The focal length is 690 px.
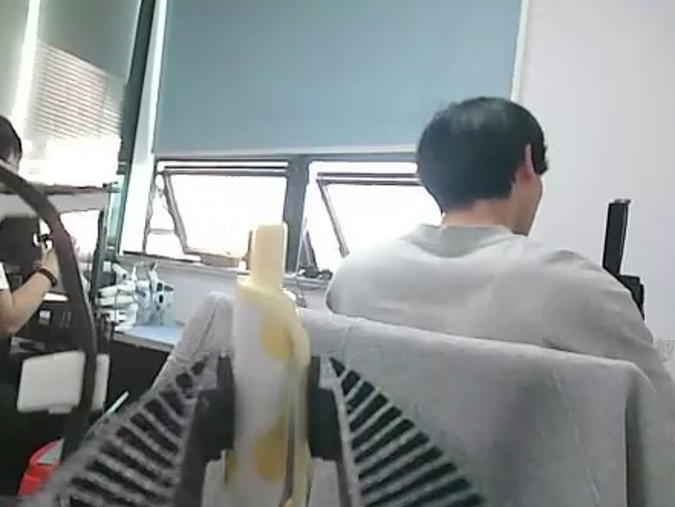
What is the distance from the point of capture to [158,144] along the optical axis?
312.1 centimetres

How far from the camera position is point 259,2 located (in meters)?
2.869

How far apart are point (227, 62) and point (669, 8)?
171.6 centimetres

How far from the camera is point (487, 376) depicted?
54.5cm

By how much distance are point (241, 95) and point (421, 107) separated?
0.869 meters

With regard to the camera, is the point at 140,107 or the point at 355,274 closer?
the point at 355,274

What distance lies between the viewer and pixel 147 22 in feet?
10.631

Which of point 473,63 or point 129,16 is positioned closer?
point 473,63

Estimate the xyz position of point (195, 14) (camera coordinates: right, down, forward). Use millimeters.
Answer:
(-638, -1070, 3089)

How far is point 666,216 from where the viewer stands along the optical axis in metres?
1.848

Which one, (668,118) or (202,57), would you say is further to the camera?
(202,57)

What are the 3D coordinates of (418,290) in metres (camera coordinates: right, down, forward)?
(0.089, 0.040, 0.765)

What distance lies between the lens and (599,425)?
519mm

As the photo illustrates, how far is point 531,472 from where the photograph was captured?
522 millimetres

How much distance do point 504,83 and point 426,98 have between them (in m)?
0.276

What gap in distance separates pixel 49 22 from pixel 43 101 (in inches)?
13.42

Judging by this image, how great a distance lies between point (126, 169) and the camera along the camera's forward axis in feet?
10.515
